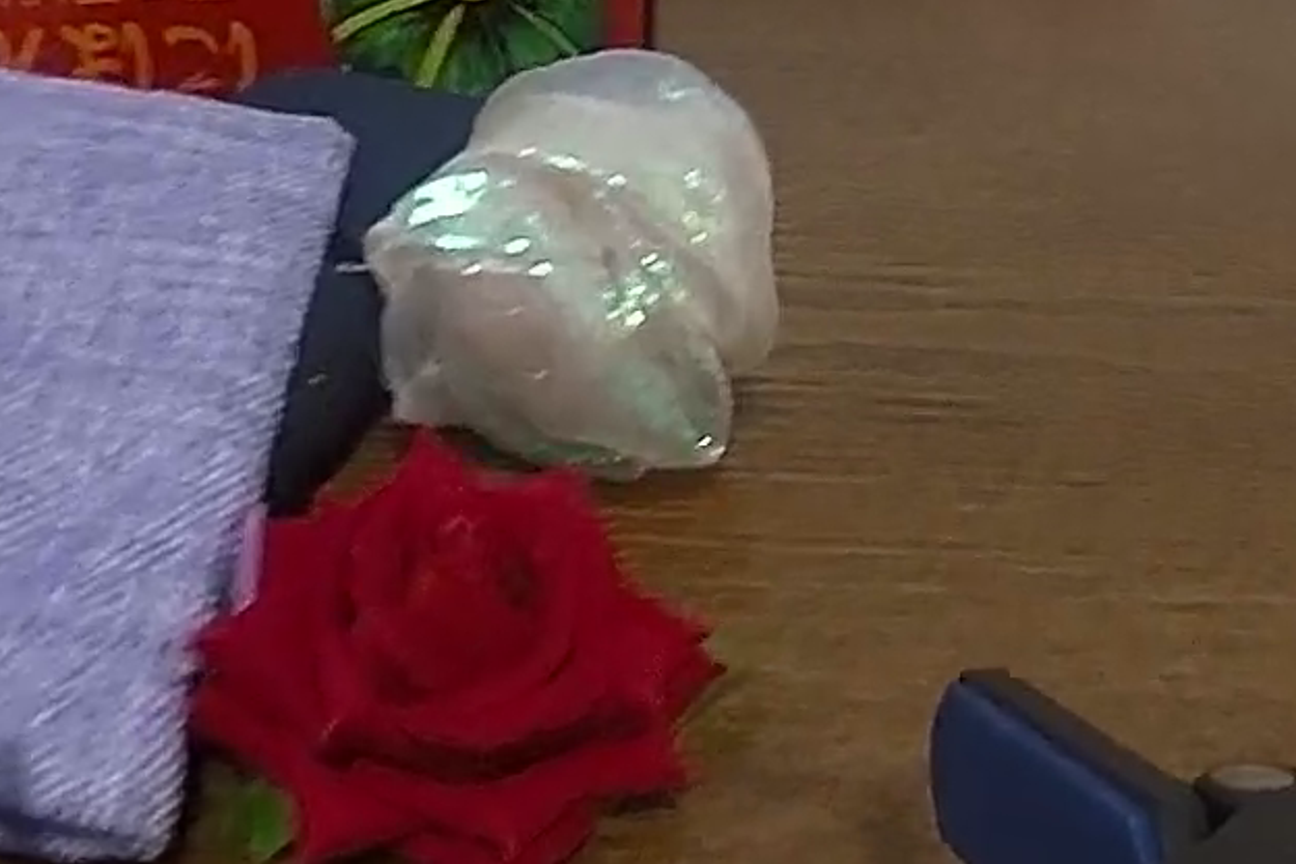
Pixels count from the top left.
Q: With the gripper opened to 9.2 centimetres, will the rose fit between the fingers?
A: yes
